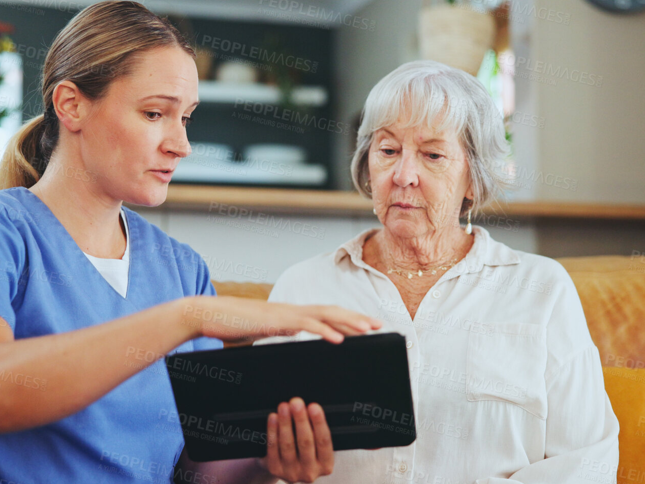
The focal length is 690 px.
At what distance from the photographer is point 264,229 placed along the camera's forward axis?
2086 millimetres

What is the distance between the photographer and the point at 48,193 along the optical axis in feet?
3.43

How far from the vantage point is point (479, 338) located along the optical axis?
4.12ft

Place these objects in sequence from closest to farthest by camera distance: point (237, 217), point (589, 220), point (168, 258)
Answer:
point (168, 258)
point (237, 217)
point (589, 220)

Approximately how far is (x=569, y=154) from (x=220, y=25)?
3126 mm

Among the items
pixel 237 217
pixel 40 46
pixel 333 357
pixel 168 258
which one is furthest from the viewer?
pixel 40 46

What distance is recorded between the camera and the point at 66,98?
104cm

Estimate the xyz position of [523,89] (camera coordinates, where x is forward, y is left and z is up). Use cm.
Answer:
(279, -78, 60)

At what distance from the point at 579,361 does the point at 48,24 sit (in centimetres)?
451

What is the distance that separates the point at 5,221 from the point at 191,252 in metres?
0.38

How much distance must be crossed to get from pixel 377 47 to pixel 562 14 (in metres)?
1.88

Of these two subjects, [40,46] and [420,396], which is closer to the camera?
[420,396]

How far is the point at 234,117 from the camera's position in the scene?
4.95 meters

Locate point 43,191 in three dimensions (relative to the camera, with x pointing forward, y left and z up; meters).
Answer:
(1.05, 0.43, 0.08)

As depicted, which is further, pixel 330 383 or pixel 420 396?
pixel 420 396

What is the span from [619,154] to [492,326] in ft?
5.62

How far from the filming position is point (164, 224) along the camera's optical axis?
2.01 metres

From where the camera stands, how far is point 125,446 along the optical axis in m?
0.99

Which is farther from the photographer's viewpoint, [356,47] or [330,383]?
[356,47]

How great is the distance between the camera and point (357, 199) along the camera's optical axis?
2042 millimetres

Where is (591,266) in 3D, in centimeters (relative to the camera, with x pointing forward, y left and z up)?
(188, -70, -6)

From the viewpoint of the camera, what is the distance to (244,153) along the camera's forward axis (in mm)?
4912

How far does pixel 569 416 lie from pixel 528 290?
0.23m
